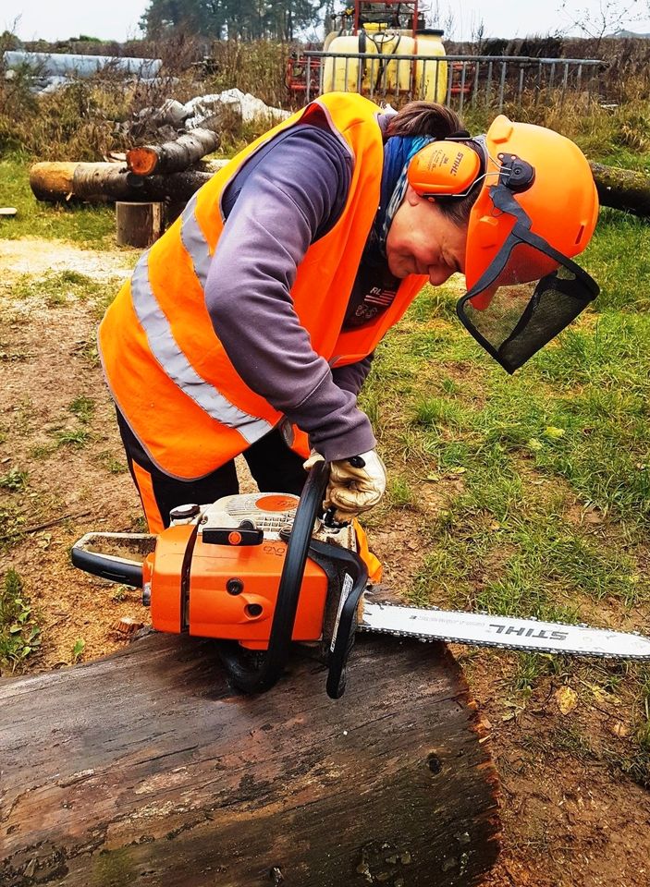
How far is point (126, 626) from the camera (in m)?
2.773
